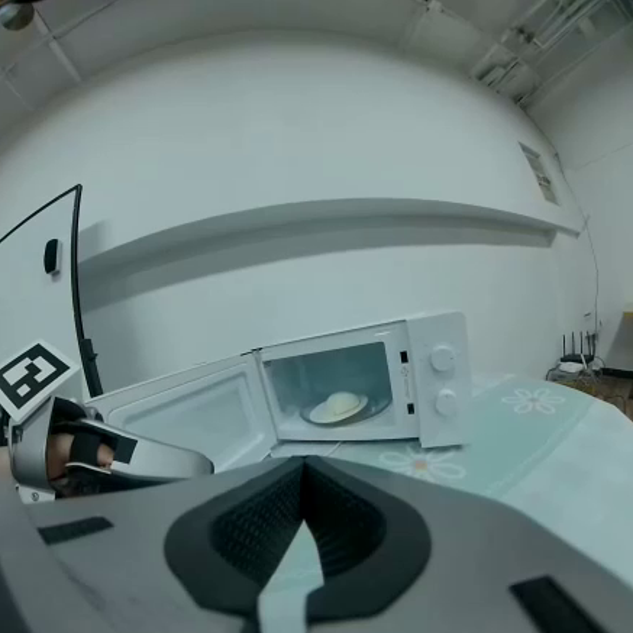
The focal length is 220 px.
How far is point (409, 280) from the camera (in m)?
0.97
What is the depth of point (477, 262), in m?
1.04
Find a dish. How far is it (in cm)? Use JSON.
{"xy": [339, 407], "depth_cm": 51.6}
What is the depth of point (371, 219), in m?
0.94
